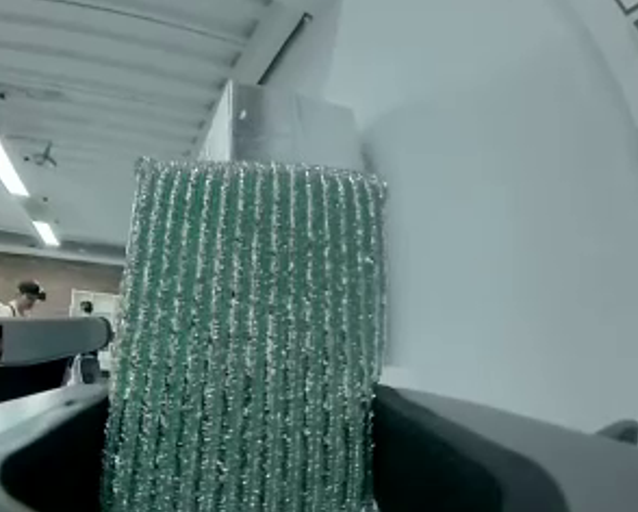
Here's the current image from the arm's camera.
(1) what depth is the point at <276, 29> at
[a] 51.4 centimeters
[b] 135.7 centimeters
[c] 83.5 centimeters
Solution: [b] 135.7 centimeters
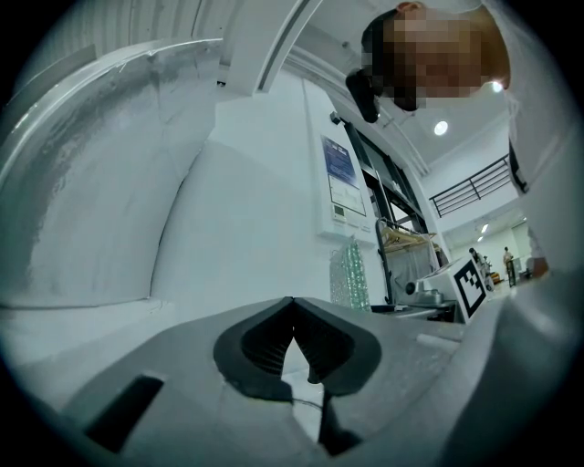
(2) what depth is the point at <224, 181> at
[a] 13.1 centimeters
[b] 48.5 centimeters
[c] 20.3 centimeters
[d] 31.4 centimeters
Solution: [b] 48.5 centimeters
